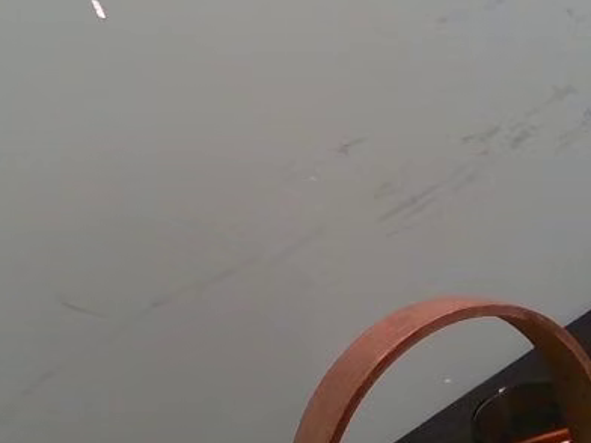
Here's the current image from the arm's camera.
Input: Point column 373, row 214 — depth? Reply in plain English.
Output: The z-distance from the camera to point column 373, row 214 is 423 mm.
Input: Point column 386, row 225 — depth? Reply in plain English.
Output: The z-distance from the camera to point column 386, row 225 is 427 mm.
Input: Point column 306, row 265 — depth? Reply in plain English.
Output: The z-distance from the camera to point column 306, row 265 is 407 mm.
Input: Point column 460, row 244 — depth? Reply in plain English.
Output: The z-distance from the camera to point column 460, row 244 is 452 mm.
